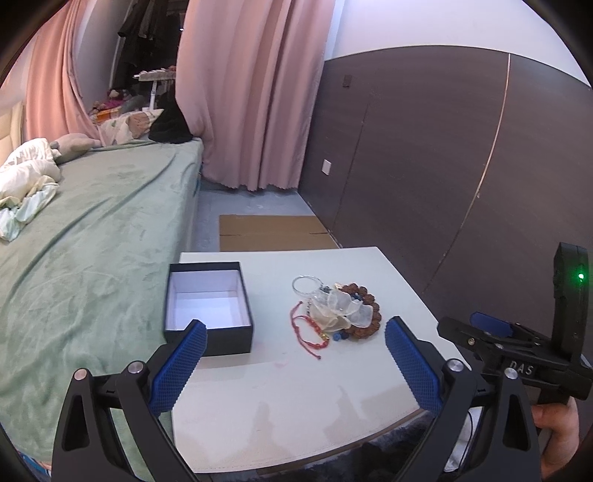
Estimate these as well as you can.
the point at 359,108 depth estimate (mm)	1034
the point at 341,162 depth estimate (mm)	1263
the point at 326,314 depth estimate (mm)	313
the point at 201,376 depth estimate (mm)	225
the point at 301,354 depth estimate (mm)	281
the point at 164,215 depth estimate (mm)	498
